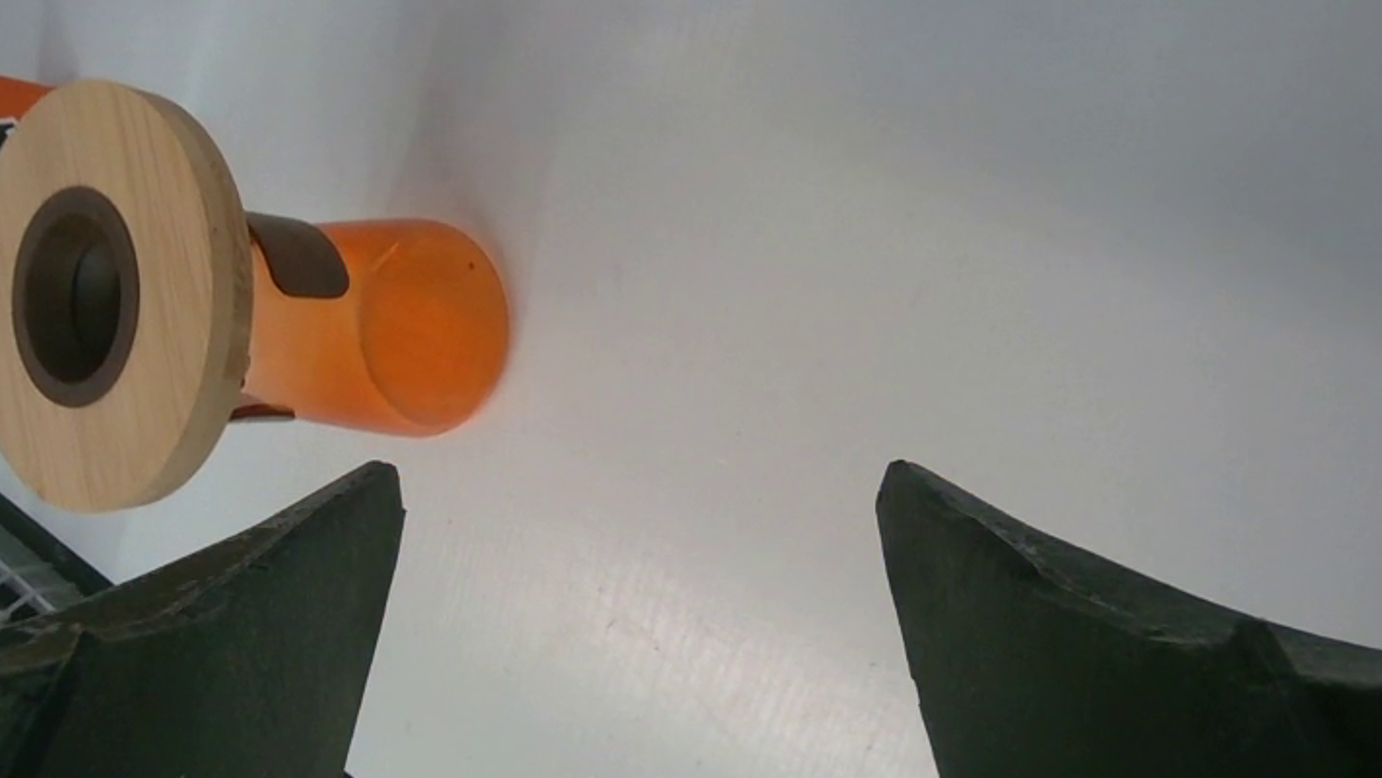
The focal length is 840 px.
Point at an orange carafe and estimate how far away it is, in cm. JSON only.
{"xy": [377, 357], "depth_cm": 28.0}
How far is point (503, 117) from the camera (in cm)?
33.3
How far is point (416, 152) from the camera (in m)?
0.35
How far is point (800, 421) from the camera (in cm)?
27.7
